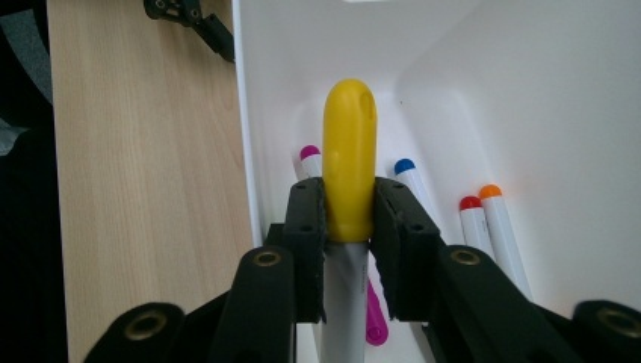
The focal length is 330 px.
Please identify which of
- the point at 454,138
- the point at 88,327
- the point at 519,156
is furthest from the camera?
the point at 454,138

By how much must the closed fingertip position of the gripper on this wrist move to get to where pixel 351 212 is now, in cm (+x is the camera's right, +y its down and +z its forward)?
(0.1, 0.3, -1.2)

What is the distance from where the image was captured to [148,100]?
0.823 ft

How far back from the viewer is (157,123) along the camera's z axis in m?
0.246

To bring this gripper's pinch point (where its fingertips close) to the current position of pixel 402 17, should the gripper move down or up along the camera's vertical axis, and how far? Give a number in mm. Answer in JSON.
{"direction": "up", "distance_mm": 107}

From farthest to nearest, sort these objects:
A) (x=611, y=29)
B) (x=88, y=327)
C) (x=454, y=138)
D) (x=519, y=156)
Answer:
(x=454, y=138), (x=519, y=156), (x=88, y=327), (x=611, y=29)

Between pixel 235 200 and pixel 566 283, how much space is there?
224 mm

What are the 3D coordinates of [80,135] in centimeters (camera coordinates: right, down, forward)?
(-17.5, -3.4, 23.9)

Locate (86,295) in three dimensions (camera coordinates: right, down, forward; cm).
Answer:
(-14.9, 7.3, 20.9)

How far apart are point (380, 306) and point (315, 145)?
0.118 metres

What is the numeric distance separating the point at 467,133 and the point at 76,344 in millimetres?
303

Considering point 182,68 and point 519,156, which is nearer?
point 519,156

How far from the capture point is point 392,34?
21.2 centimetres

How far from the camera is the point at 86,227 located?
0.221 metres

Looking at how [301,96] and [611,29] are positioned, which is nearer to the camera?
[611,29]

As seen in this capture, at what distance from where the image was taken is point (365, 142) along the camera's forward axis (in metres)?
0.102

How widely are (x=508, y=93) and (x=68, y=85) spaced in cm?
32.4

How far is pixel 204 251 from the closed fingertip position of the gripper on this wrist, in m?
0.146

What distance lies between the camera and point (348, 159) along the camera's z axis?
101mm

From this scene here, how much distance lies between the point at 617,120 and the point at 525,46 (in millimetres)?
69

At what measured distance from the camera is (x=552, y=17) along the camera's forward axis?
0.184m

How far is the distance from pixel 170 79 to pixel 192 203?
0.339 ft

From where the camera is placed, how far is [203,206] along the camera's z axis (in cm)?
23.1

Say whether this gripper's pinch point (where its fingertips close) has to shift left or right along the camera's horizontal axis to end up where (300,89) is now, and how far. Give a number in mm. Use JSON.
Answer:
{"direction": "left", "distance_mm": 23}

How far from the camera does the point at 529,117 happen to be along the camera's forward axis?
21.6 centimetres

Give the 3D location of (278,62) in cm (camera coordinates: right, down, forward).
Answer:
(-2.5, -7.4, 20.4)

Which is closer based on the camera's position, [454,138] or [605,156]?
[605,156]
